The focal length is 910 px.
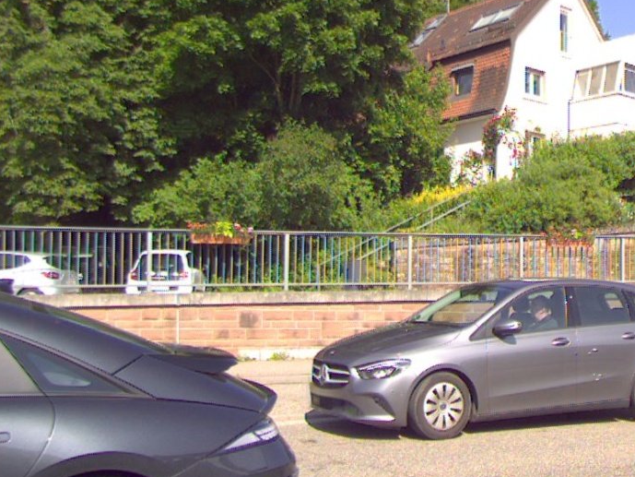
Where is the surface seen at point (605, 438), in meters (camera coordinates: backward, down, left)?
(-8.13, 1.80, -2.69)

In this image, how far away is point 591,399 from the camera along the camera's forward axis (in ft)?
30.5

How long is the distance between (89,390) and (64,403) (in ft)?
0.40

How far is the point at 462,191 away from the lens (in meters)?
28.3

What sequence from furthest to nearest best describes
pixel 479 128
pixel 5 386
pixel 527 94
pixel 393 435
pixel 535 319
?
pixel 527 94 → pixel 479 128 → pixel 535 319 → pixel 393 435 → pixel 5 386

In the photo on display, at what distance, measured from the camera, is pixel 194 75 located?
2830 centimetres

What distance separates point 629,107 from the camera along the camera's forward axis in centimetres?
3464

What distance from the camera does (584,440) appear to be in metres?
7.99

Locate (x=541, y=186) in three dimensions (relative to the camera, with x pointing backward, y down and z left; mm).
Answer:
(-24589, -1384, -6190)

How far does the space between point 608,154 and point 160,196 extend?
13730mm

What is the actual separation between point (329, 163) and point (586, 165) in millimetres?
7316

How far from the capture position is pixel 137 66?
29.7 metres

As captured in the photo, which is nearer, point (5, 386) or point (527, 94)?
point (5, 386)

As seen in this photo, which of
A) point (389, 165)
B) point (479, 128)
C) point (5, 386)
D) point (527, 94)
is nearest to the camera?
point (5, 386)

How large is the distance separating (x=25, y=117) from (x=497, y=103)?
13681 millimetres

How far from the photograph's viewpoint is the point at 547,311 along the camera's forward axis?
9.71 m

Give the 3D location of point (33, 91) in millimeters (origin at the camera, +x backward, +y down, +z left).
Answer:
(-26840, -3848, 7685)

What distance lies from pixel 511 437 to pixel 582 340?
1.60m

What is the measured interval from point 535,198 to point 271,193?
7.27 m

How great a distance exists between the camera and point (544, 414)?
9.64m

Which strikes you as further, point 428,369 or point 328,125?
point 328,125

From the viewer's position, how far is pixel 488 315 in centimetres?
891

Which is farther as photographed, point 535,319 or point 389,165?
point 389,165
